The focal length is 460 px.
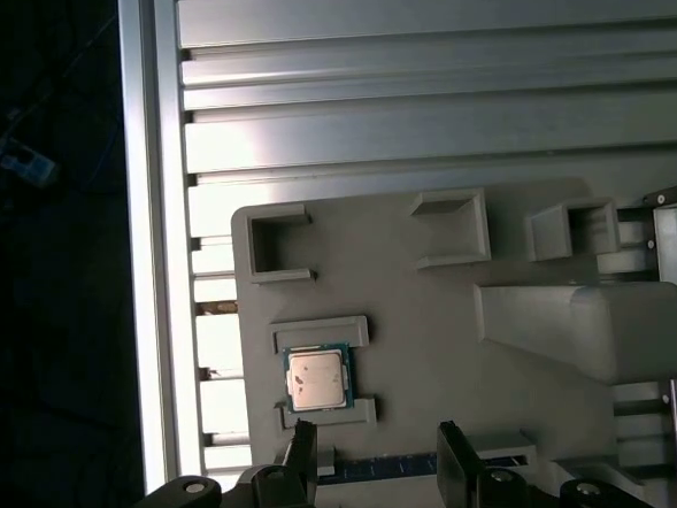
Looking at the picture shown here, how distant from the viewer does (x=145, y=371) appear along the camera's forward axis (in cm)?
27.4

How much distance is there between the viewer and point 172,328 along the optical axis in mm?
278

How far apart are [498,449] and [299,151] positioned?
0.681 ft

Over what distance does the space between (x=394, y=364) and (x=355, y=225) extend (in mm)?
86

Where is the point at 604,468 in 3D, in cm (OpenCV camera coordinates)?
(15.1, 12.2, 25.2)

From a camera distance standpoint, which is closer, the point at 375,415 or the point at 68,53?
the point at 375,415

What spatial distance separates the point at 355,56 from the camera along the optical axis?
0.29 m

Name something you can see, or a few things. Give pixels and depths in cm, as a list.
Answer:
- grey fixture plate (437,308): 26.9 cm
- tall grey block (575,323): 14.3 cm
- cpu (316,379): 25.4 cm
- ribbed aluminium tabletop (437,100): 28.6 cm

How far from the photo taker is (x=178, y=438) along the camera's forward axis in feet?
0.90

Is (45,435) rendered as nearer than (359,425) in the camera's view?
No

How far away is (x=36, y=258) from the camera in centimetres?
111.1

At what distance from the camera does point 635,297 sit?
0.13 meters

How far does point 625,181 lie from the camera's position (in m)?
0.28

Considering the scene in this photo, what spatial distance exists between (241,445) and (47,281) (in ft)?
3.48

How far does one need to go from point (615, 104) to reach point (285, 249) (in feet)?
0.74

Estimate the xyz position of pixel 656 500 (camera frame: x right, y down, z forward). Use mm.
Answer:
(193, 150, 267)

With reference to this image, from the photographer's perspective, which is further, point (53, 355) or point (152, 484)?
point (53, 355)

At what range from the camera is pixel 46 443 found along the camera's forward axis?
1.09m
